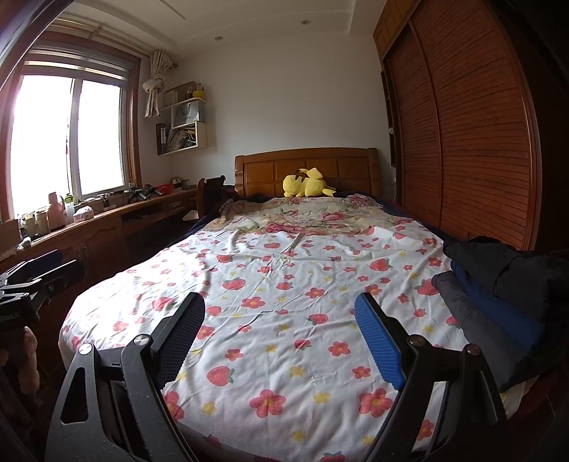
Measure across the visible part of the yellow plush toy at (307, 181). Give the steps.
True size ~ 36.4 cm
Edges: (283, 183), (325, 181)
Size in pixels = sqrt((325 - 283)**2 + (183 - 181)**2) = 42 px
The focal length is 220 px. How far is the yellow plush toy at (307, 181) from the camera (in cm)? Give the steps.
Distance = focal length * true size / size in pixels = 220 * 36.4 / 42 = 190.7 cm
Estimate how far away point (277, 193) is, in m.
2.02
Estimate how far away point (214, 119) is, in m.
2.04
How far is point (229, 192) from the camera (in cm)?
186.8
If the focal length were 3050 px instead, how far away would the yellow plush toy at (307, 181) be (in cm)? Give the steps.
Distance = focal length * true size / size in pixels = 3050 * 36.4 / 42 = 2643.3 cm
